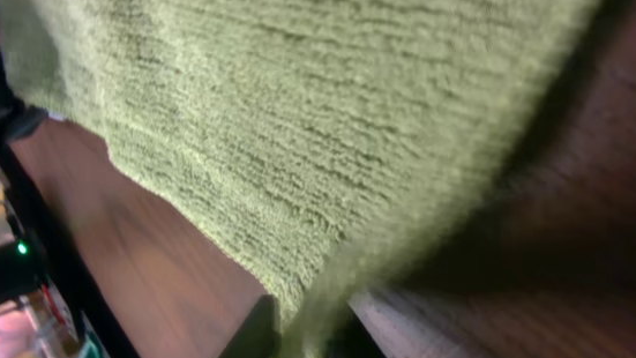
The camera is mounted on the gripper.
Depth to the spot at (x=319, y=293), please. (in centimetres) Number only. 10.4
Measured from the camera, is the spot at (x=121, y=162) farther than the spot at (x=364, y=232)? yes
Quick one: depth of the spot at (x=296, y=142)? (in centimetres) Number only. 9.5
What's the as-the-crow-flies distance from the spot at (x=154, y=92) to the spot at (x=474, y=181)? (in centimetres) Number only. 11.2
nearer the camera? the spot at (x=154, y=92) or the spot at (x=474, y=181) spot at (x=474, y=181)
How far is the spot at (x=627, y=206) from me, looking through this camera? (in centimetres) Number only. 5.7
